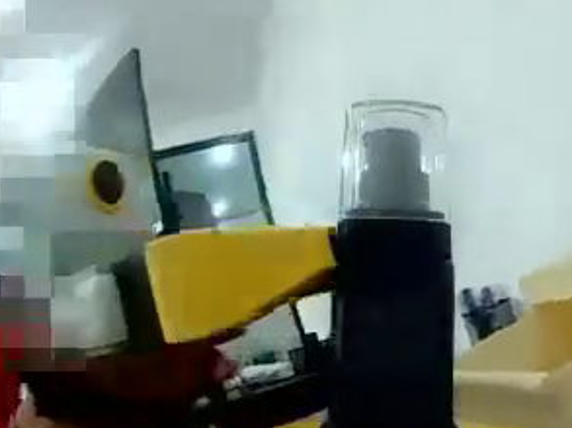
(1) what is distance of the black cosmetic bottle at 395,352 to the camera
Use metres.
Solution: 0.079 m
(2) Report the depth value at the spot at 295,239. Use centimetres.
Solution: 10.4 cm
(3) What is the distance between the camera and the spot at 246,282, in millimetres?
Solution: 105 mm
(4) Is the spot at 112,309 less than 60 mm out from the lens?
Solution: no
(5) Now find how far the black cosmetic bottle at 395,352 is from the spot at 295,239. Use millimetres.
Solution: 39 mm
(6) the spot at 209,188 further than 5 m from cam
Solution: no
